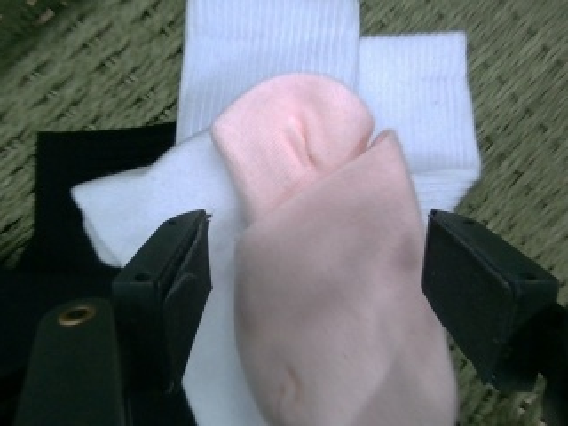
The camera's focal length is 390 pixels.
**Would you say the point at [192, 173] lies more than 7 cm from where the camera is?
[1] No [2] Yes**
2

